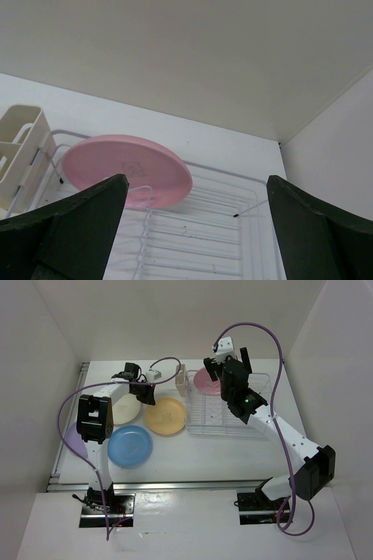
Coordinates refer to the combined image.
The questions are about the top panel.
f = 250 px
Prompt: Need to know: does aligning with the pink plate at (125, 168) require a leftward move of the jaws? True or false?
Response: True

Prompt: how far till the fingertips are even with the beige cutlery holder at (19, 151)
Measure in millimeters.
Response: About 111 millimeters

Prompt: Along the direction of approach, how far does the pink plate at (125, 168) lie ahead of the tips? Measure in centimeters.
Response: About 13.5 centimeters

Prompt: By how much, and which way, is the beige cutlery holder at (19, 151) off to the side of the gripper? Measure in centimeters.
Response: 23.0 centimeters to the left

